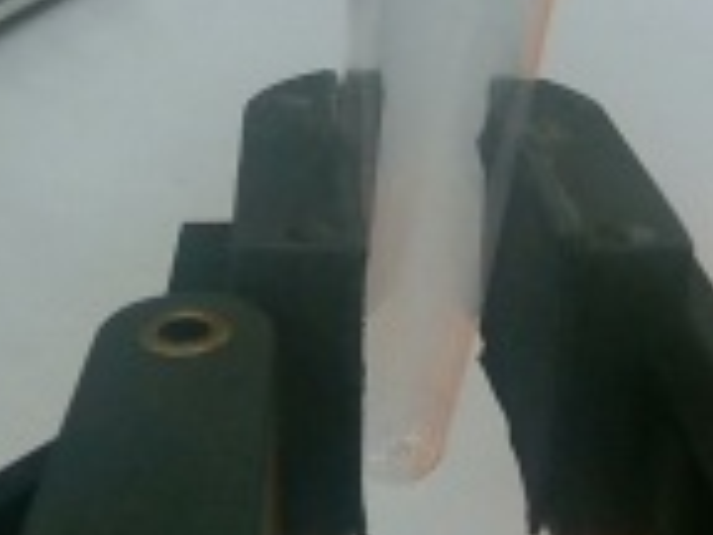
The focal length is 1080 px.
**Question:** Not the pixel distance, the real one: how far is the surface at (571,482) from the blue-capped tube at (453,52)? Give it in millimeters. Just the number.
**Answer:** 36

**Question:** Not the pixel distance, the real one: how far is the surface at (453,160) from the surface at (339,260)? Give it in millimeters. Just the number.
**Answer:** 11

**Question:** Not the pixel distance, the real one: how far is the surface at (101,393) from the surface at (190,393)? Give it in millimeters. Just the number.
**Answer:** 6

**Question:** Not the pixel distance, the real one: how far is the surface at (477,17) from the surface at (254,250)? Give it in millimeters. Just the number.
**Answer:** 24

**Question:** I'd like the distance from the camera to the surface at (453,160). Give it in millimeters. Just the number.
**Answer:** 78

